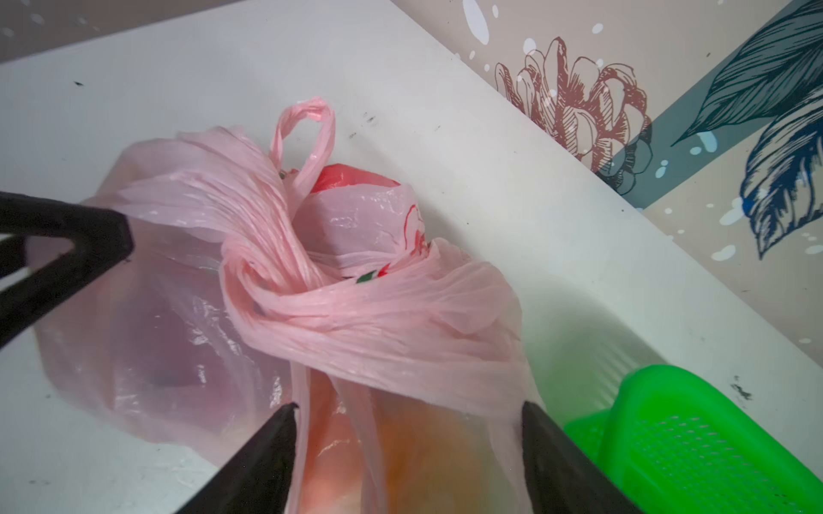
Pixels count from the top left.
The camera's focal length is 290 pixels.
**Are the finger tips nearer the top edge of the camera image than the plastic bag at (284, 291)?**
no

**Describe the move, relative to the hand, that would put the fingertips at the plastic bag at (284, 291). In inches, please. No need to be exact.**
left: 2 inches; up: 1 inch; forward: 2 inches

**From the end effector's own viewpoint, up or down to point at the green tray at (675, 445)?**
down

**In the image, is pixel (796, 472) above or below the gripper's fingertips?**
below

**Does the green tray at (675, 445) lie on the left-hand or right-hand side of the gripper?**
right

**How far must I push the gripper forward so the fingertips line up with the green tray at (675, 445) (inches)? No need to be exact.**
3 inches

